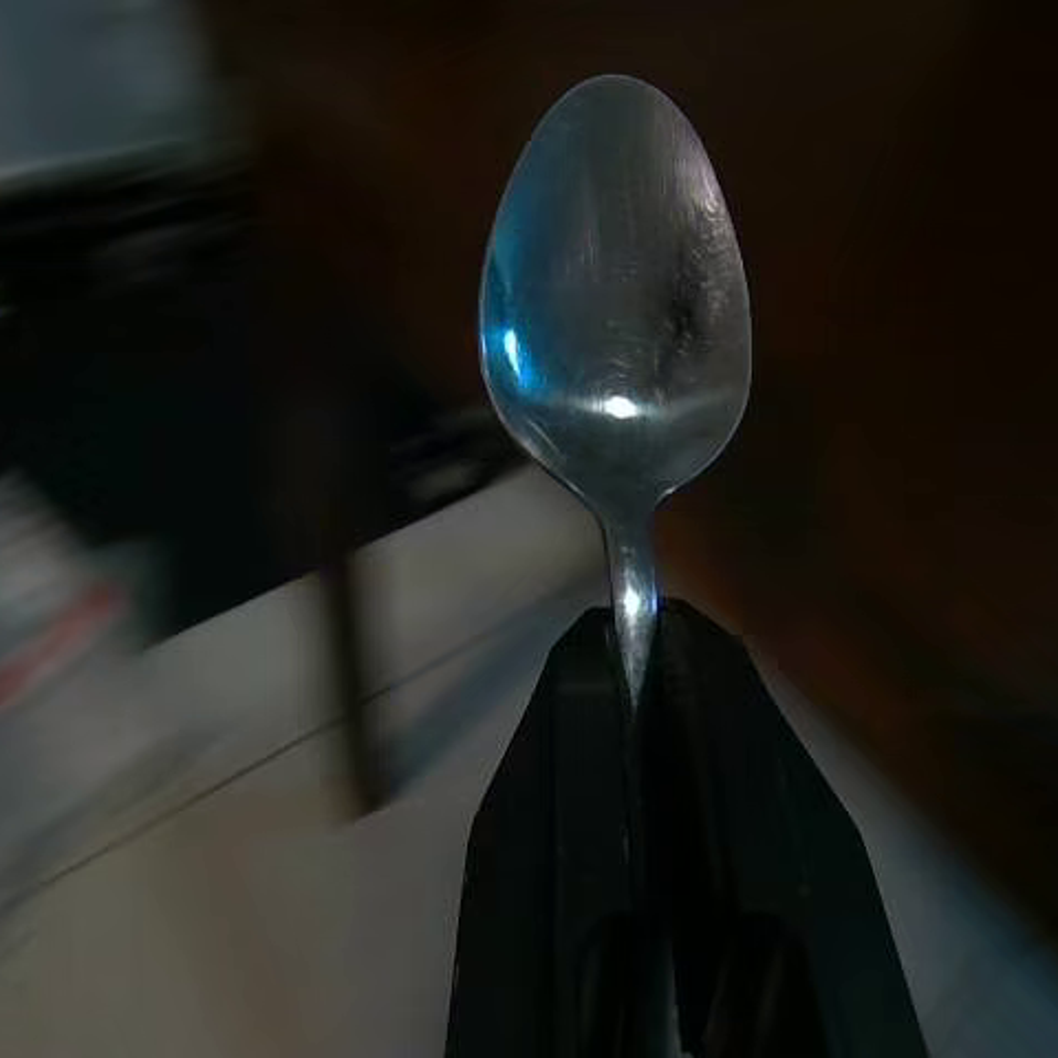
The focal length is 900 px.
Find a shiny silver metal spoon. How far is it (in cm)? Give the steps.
Position in the image: (616, 314)
Edges: (488, 390), (748, 390)
Apparent span = 748 - 488 = 260 px
Actual span: about 3.8 cm
Distance from the camera = focal length * actual span / apparent span = 900 * 3.8 / 260 = 13.2 cm
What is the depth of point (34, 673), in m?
0.89
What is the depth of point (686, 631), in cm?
9.7
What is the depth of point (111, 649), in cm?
92.1
